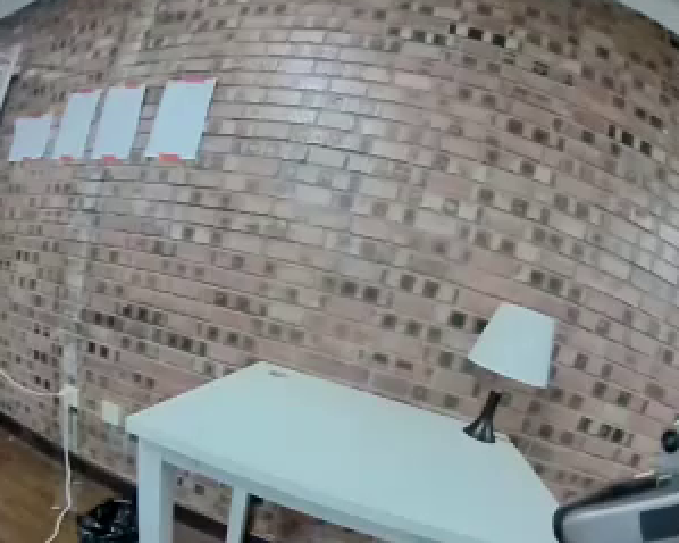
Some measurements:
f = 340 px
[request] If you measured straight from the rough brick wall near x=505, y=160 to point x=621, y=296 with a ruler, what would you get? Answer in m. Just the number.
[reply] 0.533
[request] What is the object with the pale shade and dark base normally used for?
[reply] Lighting up a room or desk.
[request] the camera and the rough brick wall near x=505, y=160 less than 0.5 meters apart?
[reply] nope
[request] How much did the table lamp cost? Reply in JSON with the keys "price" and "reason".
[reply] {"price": null, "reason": "The price can't be told from the photo."}
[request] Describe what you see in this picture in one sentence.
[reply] A white table with a lamp on it stands against a brick wall that has four sheets of paper taped to it, with a black plastic bag and a white cord at the lower left.
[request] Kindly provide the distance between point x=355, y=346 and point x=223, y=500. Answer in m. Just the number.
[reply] 0.771
